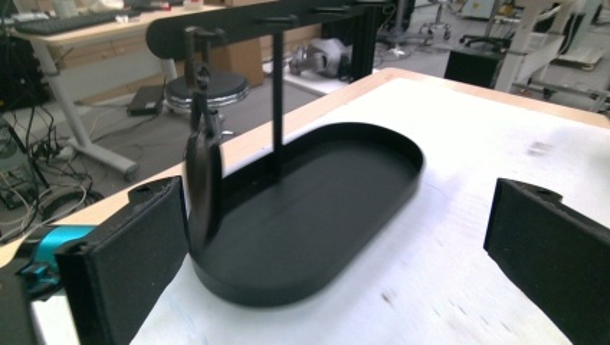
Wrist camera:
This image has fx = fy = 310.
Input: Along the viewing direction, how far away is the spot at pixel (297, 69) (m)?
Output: 2.57
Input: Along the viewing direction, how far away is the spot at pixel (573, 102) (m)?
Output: 2.21
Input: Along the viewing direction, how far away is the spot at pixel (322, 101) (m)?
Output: 0.60
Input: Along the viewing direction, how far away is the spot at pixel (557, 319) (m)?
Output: 0.07
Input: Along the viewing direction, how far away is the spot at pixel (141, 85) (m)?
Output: 2.23
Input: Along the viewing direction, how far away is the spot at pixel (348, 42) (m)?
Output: 2.55
